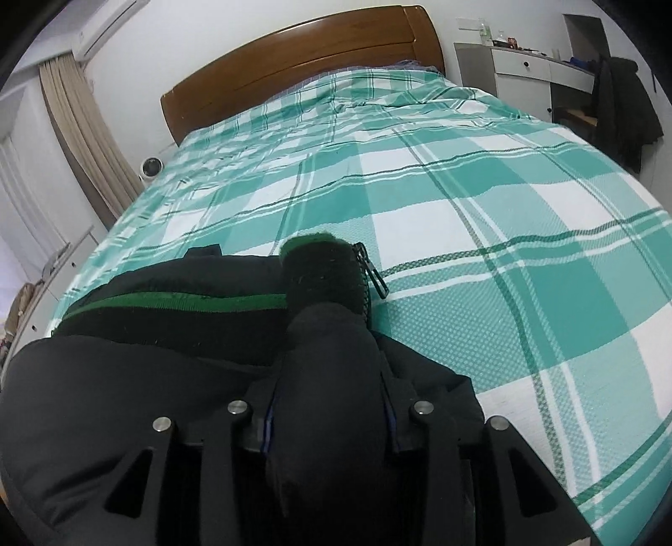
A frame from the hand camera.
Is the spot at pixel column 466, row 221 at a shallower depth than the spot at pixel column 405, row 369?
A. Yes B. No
B
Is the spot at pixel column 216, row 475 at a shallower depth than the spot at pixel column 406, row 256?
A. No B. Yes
B
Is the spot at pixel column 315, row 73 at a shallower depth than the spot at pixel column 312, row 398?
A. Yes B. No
B
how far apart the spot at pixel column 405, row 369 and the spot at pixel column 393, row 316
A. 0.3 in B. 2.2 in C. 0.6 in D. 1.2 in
B
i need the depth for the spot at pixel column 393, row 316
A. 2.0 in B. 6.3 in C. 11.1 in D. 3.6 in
B
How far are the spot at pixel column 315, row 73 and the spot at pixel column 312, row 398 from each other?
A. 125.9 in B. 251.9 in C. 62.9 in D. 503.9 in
C
